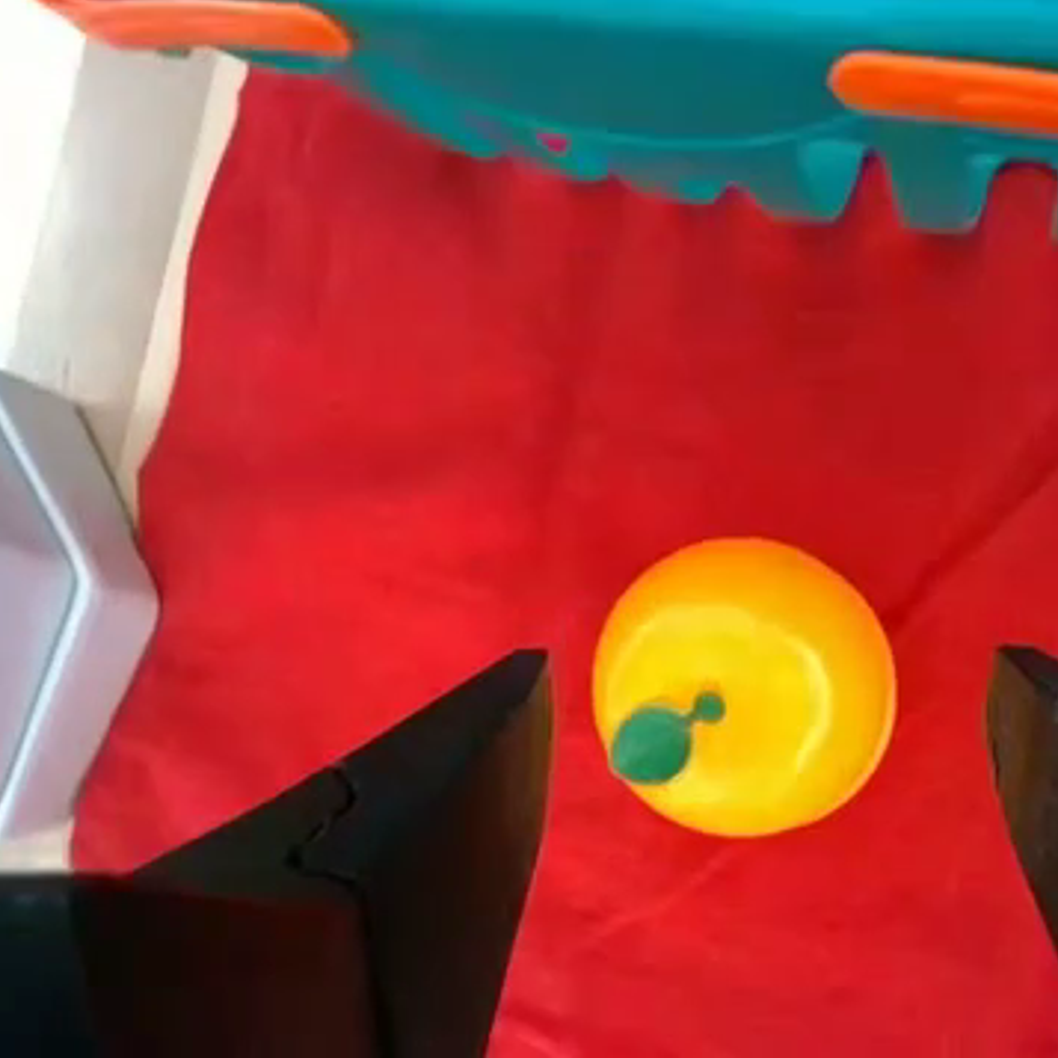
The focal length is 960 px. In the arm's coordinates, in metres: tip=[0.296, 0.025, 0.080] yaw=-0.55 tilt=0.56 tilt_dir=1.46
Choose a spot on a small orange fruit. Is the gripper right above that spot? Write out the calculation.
Small orange fruit: at (742, 689)
Where the gripper would land: (799, 697)
Gap right in the image ≈ -0.009 m
Gap up in the image ≈ 0.001 m
Image right, in the arm's axes = (cos(yaw), sin(yaw)) = (cos(-0.55), sin(-0.55)) = (0.853, -0.523)
Image up, in the arm's axes = (-sin(yaw), cos(yaw)) = (0.523, 0.853)
Move = gap right × image right + gap up × image up = -0.009 × (0.853, -0.523) + 0.001 × (0.523, 0.853) = (-0.007, 0.006) m
Goal = tip + move = (0.296, 0.025) + (-0.007, 0.006) = (0.289, 0.031) m
Distance to move = √((-0.007)² + 0.006²) = 0.009 m
Lined up (within 0.02 m)? 0.009 < 0.02, so yes
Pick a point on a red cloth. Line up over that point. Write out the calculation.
Red cloth: at (448, 377)
Where the gripper would land: (799, 697)
Gap right in the image ≈ -0.082 m
Gap up in the image ≈ 0.071 m
Image right, in the arm's axes = (cos(yaw), sin(yaw)) = (cos(-0.55), sin(-0.55)) = (0.853, -0.523)
Image up, in the arm's axes = (-sin(yaw), cos(yaw)) = (0.523, 0.853)
Move = gap right × image right + gap up × image up = -0.082 × (0.853, -0.523) + 0.071 × (0.523, 0.853) = (-0.033, 0.103) m
Goal = tip + move = (0.296, 0.025) + (-0.033, 0.103) = (0.263, 0.128) m
Distance to move = √((-0.033)² + 0.103²) = 0.108 m
Lined up before the move (within 0.02 m)? 0.108 ≥ 0.02, so no
